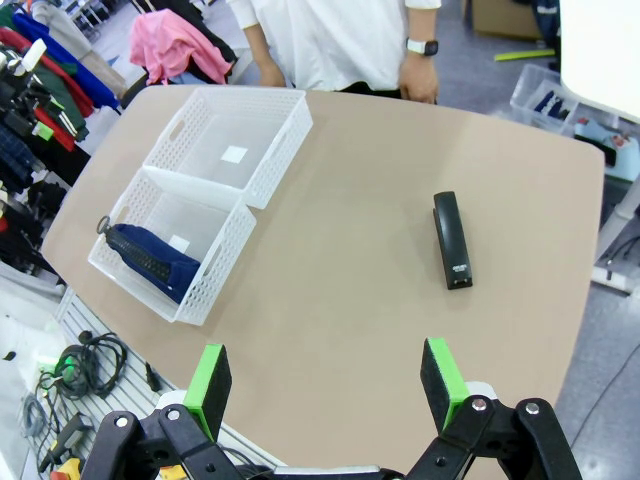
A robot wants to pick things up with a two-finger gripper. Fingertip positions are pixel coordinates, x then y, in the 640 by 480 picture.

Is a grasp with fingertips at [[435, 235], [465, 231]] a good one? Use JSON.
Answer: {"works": true}

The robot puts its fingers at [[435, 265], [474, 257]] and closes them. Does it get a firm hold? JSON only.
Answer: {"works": true}

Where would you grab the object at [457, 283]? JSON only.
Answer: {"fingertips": [[432, 246], [470, 240]]}

